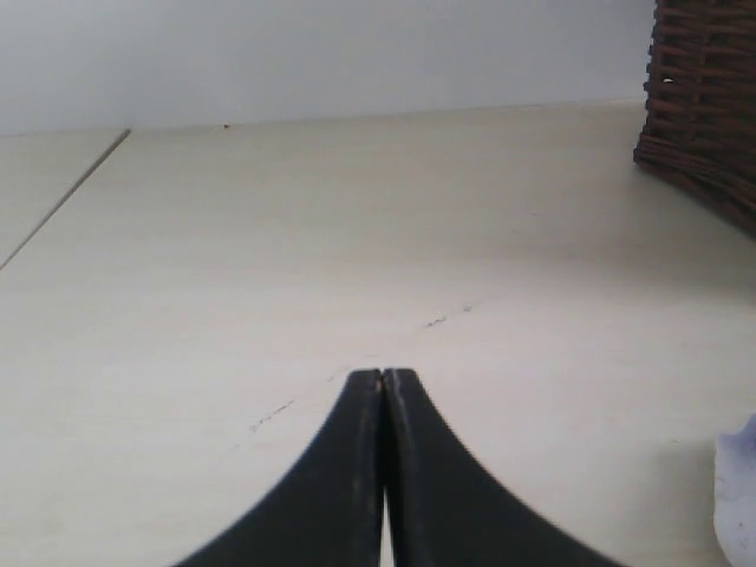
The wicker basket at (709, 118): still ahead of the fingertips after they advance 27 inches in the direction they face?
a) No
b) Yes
a
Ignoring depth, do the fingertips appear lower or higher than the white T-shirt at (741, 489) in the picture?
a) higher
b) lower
a
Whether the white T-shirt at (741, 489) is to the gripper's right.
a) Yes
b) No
a
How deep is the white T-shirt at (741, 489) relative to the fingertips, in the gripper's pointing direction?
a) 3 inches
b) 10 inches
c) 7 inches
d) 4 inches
d
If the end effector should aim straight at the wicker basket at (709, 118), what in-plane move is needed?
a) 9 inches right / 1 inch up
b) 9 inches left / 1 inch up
a
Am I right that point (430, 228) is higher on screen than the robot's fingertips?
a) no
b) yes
b
